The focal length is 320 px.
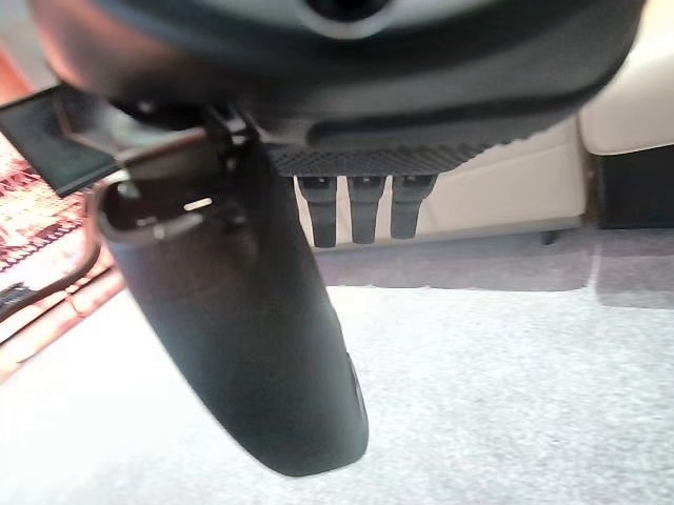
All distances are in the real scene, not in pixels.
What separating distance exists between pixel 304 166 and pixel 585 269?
63.1 centimetres

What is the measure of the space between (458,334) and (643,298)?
0.258 meters

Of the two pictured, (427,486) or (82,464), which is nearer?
(427,486)

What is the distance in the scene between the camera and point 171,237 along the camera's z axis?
0.050m

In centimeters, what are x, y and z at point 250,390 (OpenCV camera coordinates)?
(-1.7, 2.6, 6.4)

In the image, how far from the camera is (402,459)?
43.8 centimetres

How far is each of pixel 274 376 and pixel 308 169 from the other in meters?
0.047

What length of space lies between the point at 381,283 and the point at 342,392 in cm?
75.0

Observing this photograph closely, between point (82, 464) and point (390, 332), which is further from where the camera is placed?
point (82, 464)

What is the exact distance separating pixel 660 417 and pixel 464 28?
47.8 cm

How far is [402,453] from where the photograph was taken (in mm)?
444

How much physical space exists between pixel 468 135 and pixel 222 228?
0.151 ft

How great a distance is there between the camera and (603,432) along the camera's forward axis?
348mm

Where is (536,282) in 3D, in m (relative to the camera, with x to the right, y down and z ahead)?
(0.359, 0.035, 0.569)

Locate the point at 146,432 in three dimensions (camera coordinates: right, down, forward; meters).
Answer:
(-0.480, 0.432, 0.804)

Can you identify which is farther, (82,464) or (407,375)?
(82,464)

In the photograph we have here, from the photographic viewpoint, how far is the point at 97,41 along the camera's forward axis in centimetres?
4.4

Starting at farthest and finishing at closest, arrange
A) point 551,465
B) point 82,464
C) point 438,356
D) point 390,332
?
1. point 82,464
2. point 390,332
3. point 438,356
4. point 551,465

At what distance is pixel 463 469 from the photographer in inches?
15.38

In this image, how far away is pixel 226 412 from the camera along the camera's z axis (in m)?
0.066

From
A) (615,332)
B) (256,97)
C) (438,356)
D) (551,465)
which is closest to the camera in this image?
(256,97)

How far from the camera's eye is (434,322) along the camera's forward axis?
2.019ft

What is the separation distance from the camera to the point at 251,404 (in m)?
0.066
